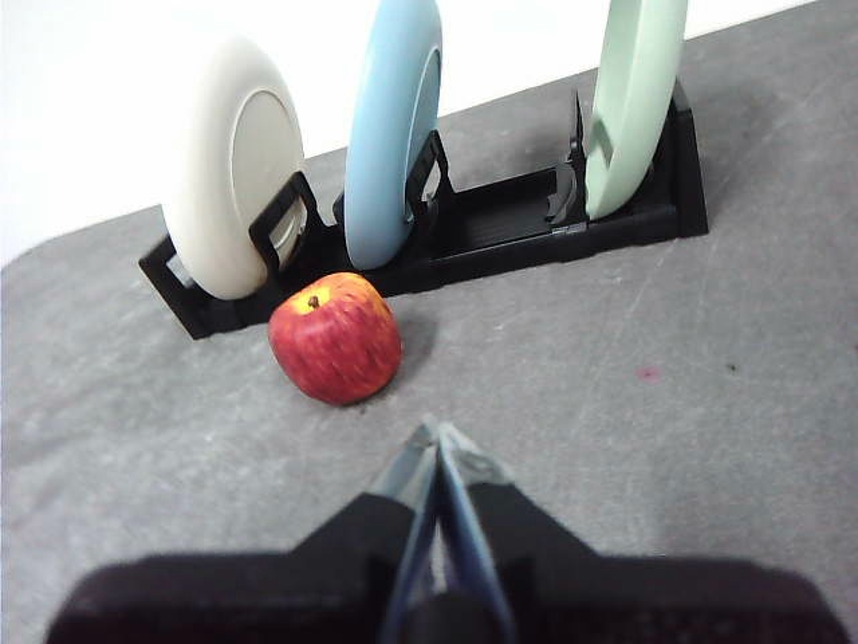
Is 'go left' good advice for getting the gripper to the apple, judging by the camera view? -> Yes.
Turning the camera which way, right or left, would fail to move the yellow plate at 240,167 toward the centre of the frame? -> Right.
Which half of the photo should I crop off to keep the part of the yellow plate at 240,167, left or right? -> Right.
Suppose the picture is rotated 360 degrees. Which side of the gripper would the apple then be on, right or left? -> Left.
